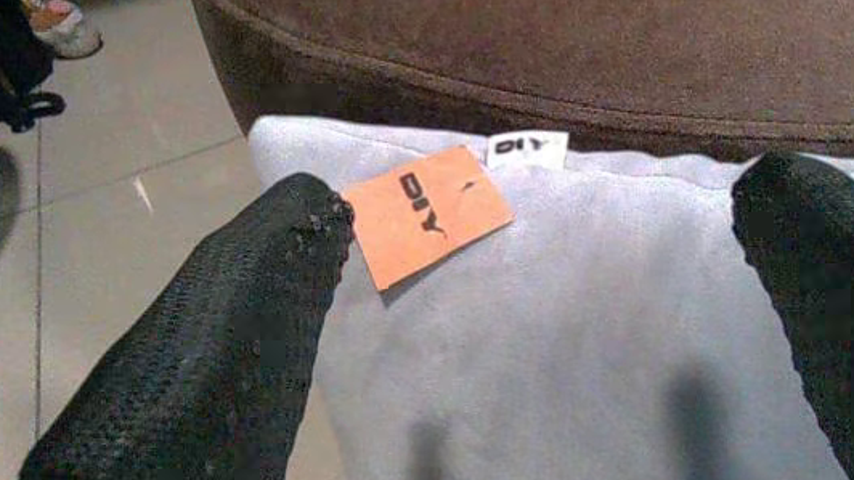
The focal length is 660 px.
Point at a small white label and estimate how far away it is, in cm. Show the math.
Location: (517, 148)
Opposite edges: (488, 148), (565, 150)
Size in the image = √((565 − 488)² + (150 − 148)²) = 77 px
Physical size ≈ 2.9 cm
Depth = focal length × physical size ÷ size in the image = 660 × 2.9 ÷ 77 = 24.9 cm
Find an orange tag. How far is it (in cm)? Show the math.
Location: (435, 204)
Opposite edges: (360, 242), (484, 175)
Size in the image = √((484 − 360)² + (242 − 175)²) = 141 px
Physical size ≈ 4.9 cm
Depth = focal length × physical size ÷ size in the image = 660 × 4.9 ÷ 141 = 22.9 cm
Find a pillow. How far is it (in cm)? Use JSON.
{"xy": [581, 381], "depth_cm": 19.6}
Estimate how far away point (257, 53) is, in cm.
35.0
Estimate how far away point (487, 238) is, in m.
0.22
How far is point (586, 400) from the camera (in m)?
0.20
